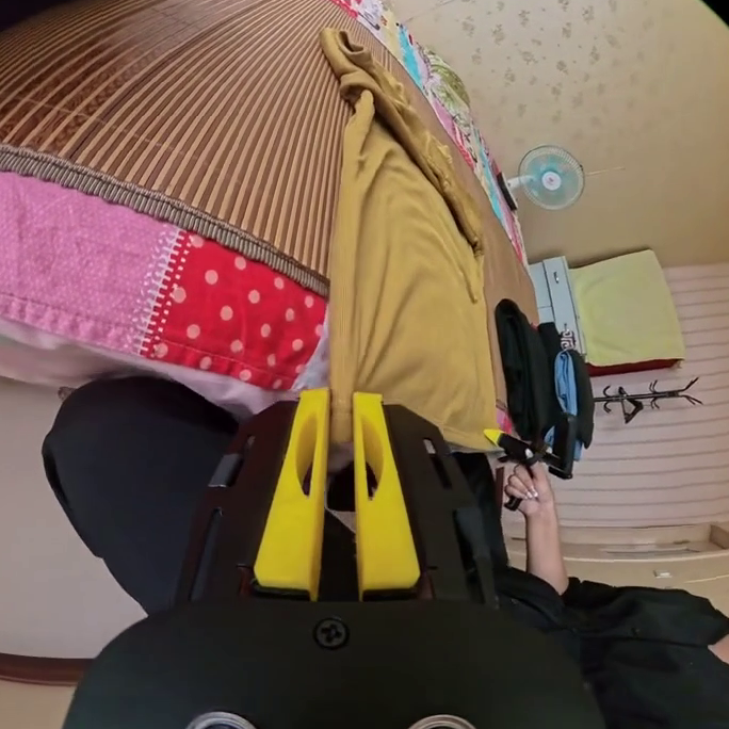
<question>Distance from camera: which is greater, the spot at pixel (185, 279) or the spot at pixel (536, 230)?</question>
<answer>the spot at pixel (536, 230)</answer>
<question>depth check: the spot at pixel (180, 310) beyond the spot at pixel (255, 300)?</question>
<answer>no</answer>
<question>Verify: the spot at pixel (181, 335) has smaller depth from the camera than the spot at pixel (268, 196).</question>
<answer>yes</answer>
